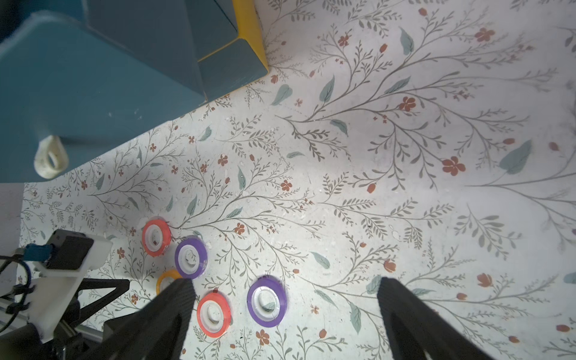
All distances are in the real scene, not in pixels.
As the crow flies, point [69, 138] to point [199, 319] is 27 cm.
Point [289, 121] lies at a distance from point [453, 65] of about 19 cm.
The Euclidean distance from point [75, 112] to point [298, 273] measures 24 cm.
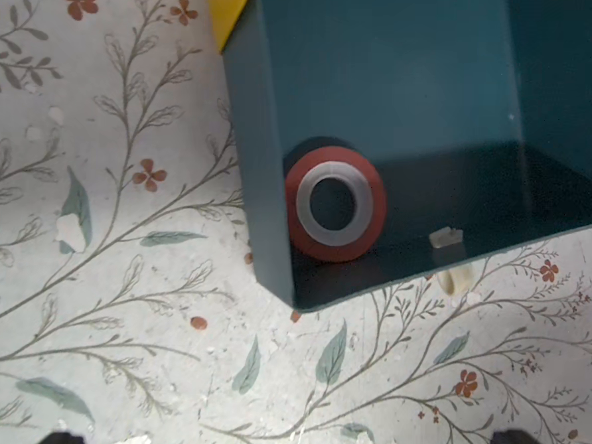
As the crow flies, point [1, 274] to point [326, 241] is 14 cm.
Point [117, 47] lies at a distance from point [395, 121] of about 14 cm.
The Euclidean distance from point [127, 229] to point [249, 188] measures 6 cm.
